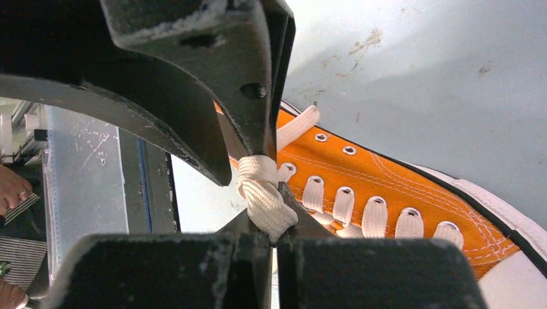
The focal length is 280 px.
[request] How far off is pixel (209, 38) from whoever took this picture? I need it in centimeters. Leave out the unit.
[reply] 4.8
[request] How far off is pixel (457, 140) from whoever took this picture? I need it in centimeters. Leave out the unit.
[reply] 16.4
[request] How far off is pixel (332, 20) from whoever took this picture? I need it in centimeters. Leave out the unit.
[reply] 21.3
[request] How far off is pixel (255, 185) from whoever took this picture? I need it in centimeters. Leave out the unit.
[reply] 11.2
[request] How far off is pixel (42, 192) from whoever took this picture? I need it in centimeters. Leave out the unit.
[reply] 70.4
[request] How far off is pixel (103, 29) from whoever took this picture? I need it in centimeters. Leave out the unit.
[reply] 7.5
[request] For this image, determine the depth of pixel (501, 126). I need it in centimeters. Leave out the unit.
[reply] 15.1
